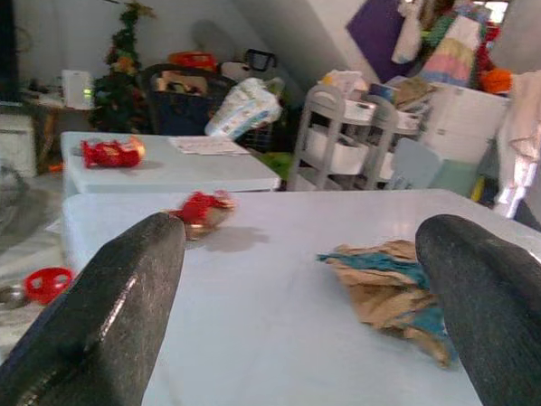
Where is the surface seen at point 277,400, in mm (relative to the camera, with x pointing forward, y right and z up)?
(236, 4, -127)

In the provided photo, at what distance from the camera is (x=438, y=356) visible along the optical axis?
28.4 cm

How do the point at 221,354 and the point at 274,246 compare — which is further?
the point at 274,246

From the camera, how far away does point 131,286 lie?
65 millimetres

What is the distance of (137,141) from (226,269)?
911 millimetres

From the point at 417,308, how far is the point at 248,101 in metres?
1.55

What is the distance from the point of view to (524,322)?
0.203ft

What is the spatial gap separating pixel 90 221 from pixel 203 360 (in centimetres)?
20.2

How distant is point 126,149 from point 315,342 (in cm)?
98.9

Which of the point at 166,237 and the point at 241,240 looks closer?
the point at 166,237

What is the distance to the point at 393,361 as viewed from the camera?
11.35 inches

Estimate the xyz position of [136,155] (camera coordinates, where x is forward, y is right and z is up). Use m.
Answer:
(1.132, -0.413, 0.148)

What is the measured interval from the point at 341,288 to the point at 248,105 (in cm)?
147.6

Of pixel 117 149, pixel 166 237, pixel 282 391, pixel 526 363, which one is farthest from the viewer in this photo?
pixel 117 149

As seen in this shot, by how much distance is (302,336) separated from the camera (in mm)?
296

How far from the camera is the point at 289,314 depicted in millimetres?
318

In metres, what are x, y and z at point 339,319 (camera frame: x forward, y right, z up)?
(0.322, 0.061, -0.102)

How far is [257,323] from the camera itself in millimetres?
299

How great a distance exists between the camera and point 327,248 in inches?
17.54

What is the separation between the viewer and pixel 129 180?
1.08 m

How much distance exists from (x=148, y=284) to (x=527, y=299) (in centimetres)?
6.9

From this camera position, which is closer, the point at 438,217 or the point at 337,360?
the point at 438,217

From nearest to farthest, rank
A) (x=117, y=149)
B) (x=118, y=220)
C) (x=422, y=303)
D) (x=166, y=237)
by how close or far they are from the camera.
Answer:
(x=166, y=237) < (x=422, y=303) < (x=118, y=220) < (x=117, y=149)
